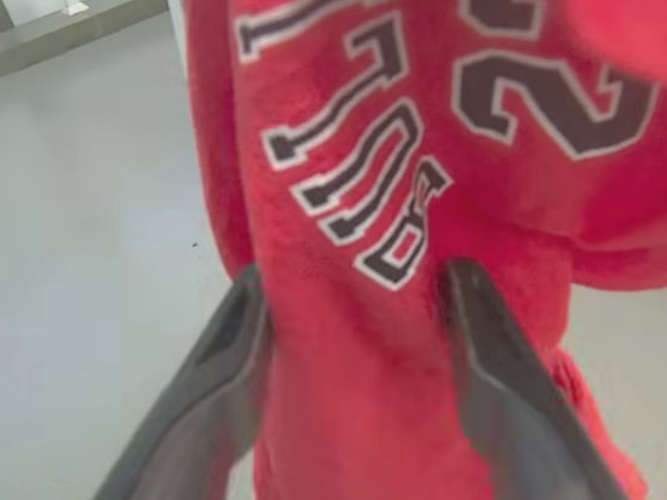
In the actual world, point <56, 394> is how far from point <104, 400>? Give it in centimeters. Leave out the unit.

5.7

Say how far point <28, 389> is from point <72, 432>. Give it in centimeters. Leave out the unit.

8.9

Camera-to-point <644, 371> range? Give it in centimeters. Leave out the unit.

57.6

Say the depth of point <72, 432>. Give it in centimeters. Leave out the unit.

60.9

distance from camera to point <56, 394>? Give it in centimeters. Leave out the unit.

64.5

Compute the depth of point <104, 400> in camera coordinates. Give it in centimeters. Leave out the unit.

63.3

